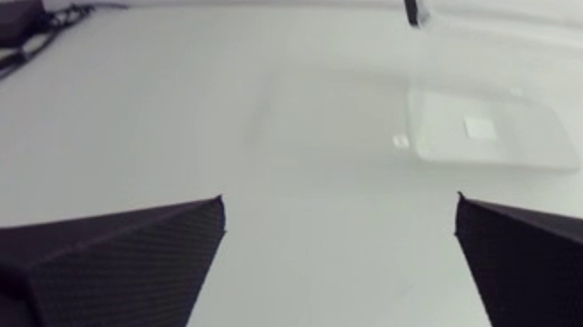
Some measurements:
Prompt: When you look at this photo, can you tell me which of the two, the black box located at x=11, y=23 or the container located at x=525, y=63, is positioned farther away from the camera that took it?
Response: The black box is deeper.

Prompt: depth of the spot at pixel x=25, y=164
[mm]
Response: Close to 430 millimetres.

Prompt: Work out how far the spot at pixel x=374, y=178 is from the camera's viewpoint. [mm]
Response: Around 423 millimetres.

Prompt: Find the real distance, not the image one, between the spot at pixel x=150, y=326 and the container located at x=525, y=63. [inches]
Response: Approximately 14.2 inches.

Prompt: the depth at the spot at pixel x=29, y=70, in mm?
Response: The spot at pixel x=29, y=70 sits about 576 millimetres away.

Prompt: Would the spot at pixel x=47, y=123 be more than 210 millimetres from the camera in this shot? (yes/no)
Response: yes

